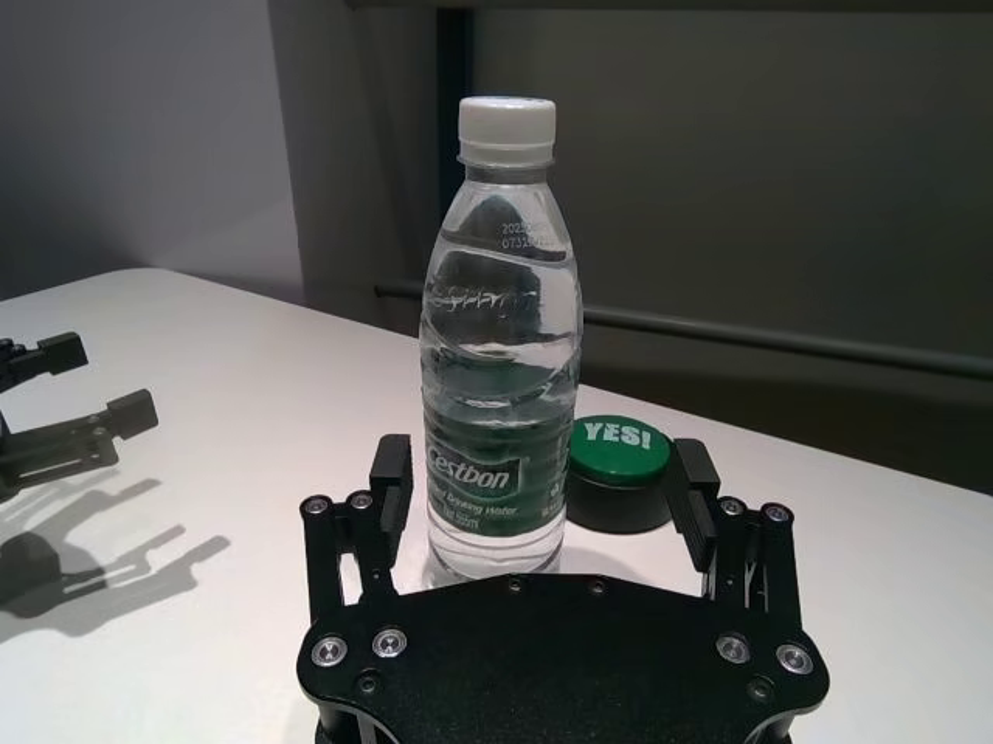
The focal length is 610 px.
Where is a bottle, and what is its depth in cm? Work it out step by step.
Location: (501, 313)
Endpoints: (421, 337), (579, 337)
Size in pixels = 579 - 421 = 158 px
True size ≈ 5.9 cm
Depth = focal length × true size / size in pixels = 610 × 5.9 / 158 = 22.8 cm
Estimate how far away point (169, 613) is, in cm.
30.0
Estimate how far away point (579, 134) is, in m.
0.876
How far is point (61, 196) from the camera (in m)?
0.758
